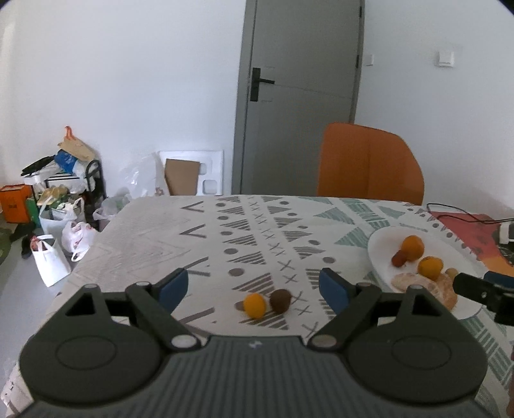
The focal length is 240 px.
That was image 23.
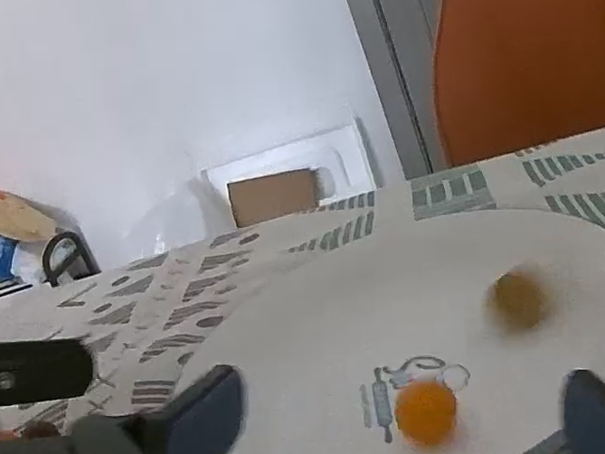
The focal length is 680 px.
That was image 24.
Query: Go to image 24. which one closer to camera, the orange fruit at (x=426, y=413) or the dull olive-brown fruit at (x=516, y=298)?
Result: The orange fruit
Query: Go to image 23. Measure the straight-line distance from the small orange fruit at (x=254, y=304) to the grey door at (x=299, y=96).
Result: 160.1 centimeters
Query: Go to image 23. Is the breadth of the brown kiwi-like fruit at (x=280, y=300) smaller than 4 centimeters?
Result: Yes
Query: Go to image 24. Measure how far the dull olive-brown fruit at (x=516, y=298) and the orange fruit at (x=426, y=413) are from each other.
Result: 7.7 centimeters
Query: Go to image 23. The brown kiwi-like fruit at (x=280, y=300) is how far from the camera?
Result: 23.7 centimeters
